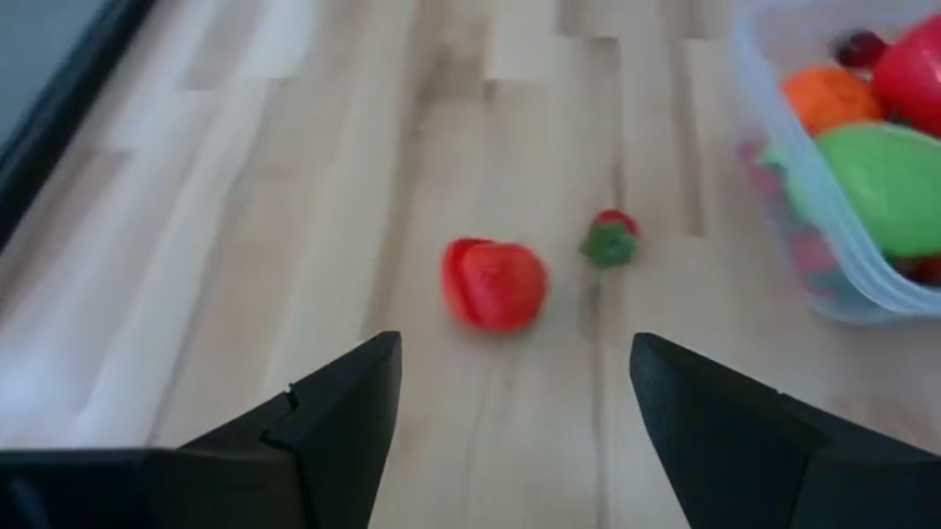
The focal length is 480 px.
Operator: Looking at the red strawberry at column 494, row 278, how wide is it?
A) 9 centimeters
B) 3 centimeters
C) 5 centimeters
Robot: C
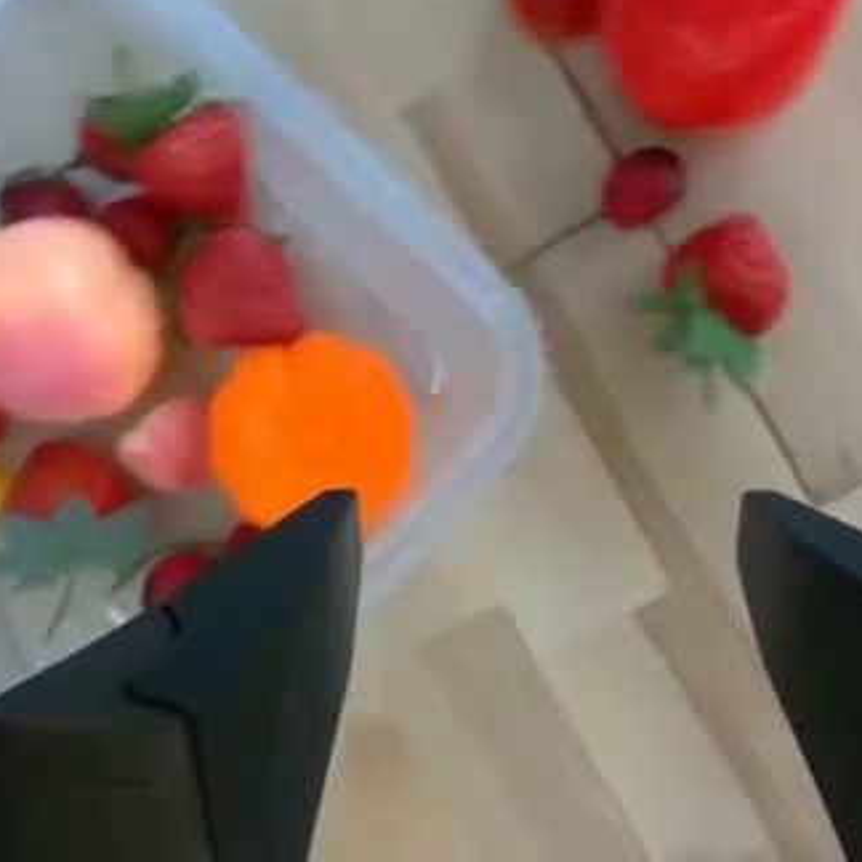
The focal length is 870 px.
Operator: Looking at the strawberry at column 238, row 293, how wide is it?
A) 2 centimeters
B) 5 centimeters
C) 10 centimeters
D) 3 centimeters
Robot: D
